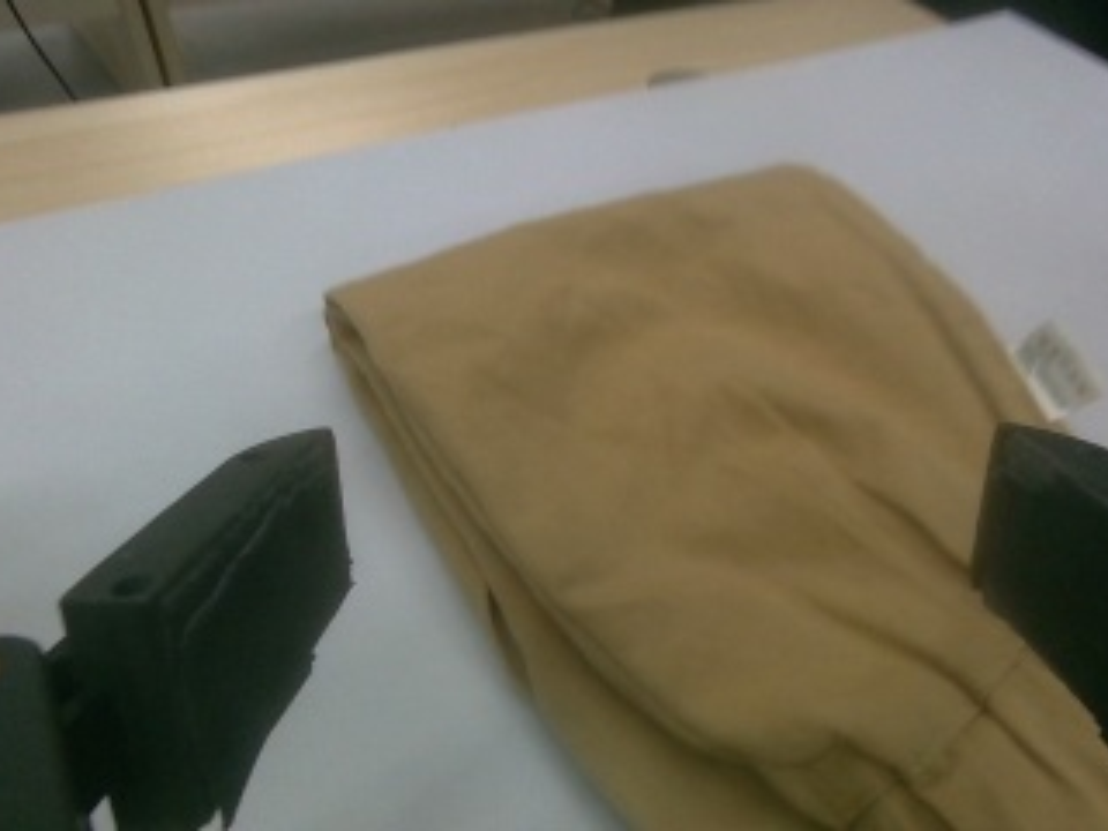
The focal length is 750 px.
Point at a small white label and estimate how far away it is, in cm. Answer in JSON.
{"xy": [1061, 379], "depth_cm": 20.7}
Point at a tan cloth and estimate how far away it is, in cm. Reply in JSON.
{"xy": [690, 389], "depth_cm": 19.7}
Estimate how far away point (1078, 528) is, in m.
0.079
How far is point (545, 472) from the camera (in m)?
0.169
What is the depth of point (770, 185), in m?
0.258
